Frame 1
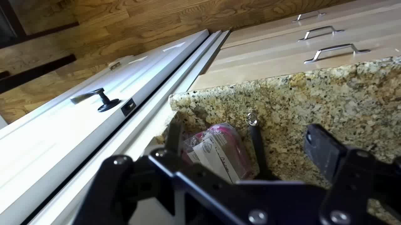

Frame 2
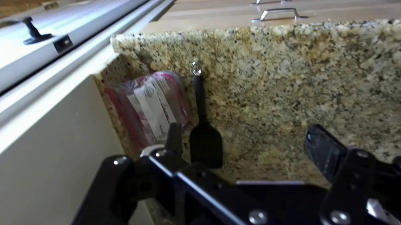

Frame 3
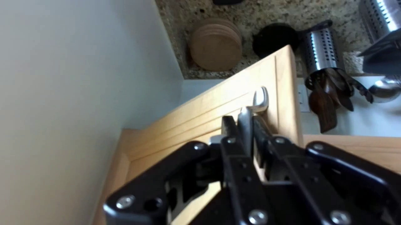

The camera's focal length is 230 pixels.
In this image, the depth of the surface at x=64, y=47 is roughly 33.5 cm.
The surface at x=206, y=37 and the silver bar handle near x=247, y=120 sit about 64.8 cm from each other.
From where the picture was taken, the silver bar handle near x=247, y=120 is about 16.5 cm away.
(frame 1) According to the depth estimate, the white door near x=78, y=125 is 56.1 cm from the camera.
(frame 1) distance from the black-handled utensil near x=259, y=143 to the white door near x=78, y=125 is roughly 43.5 cm
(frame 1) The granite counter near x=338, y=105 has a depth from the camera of 45.0 cm.
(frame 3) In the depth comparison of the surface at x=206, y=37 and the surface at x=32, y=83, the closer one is the surface at x=32, y=83.
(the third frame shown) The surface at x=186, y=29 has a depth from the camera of 82.9 cm.
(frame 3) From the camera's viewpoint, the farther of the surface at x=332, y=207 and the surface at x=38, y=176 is the surface at x=38, y=176.
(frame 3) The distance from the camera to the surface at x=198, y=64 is 86.6 cm.
